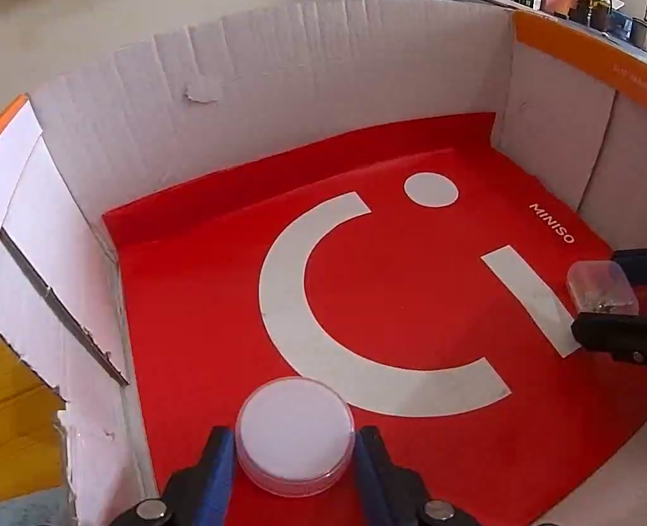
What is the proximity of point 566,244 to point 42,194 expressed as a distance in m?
0.254

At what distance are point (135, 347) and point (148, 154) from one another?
3.72 inches

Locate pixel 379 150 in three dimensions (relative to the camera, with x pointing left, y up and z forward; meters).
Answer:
(-0.035, 0.070, 0.232)

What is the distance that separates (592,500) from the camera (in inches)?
3.80

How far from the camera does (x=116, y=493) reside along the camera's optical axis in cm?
9.1

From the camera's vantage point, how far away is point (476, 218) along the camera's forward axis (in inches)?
8.08

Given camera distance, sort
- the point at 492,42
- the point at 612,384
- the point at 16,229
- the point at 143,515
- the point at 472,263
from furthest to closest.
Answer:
the point at 492,42
the point at 472,263
the point at 612,384
the point at 16,229
the point at 143,515

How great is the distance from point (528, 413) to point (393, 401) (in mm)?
54

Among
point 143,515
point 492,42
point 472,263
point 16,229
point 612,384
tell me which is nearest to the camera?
point 143,515

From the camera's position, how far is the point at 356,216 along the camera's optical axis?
20.7 cm

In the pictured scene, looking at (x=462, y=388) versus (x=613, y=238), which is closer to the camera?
(x=462, y=388)

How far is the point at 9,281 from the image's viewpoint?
8.1 cm

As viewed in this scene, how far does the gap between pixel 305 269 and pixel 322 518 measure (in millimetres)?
110

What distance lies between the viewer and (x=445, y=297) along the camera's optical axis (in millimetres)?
167

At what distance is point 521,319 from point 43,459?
22.4 cm

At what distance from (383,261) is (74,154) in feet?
0.515

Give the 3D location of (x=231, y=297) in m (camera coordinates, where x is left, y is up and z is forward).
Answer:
(0.042, -0.015, 0.172)

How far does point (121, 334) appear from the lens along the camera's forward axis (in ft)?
0.519

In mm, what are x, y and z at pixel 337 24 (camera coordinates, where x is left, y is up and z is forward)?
(-9, 126, 175)

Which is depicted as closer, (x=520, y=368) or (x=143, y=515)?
(x=143, y=515)

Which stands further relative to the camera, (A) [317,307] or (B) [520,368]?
(A) [317,307]

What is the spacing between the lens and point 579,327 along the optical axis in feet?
0.461

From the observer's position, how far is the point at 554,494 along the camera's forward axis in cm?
10.1
